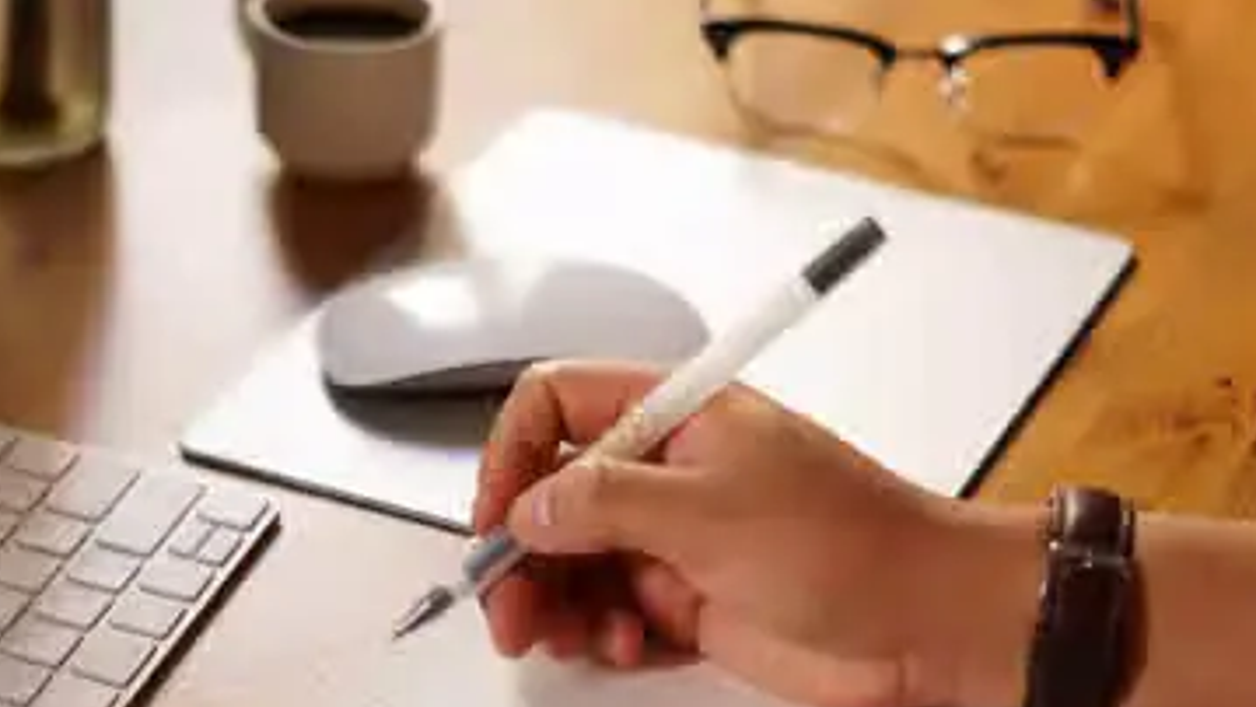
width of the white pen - 1.0 centimetres
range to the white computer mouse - 116.6 centimetres
